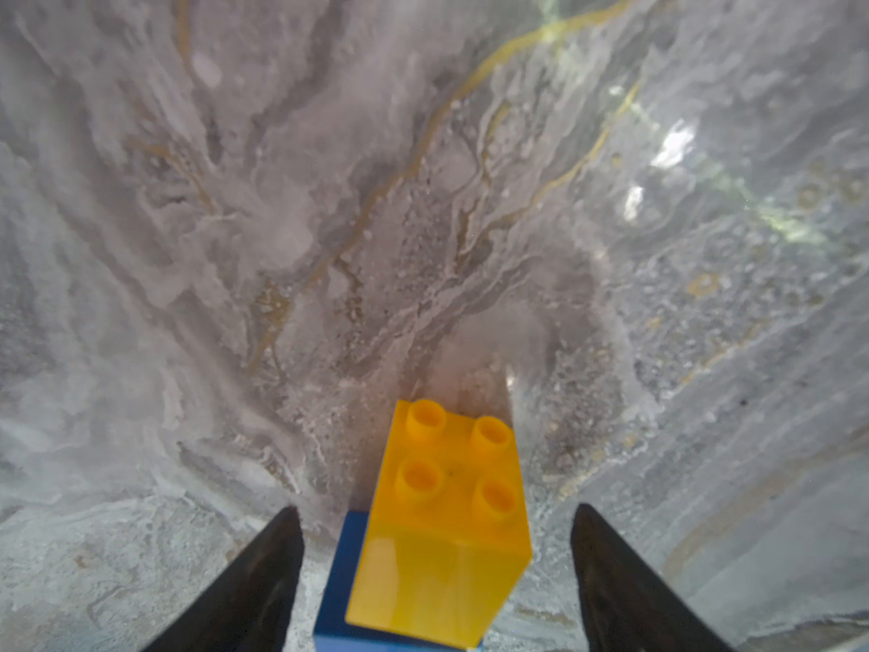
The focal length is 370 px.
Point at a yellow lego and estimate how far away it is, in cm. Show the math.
Location: (447, 551)
Endpoints: (371, 507), (530, 545)
Apparent size = √((530 - 371)² + (545 - 507)²) = 163 px
Actual size ≈ 3.1 cm
Distance from the camera = focal length × actual size / apparent size = 370 × 3.1 / 163 = 7.0 cm
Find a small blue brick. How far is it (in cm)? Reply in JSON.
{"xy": [331, 630], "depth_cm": 9.0}
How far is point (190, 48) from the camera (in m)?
0.06
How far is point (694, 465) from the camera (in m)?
0.10
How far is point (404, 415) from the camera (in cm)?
9.0
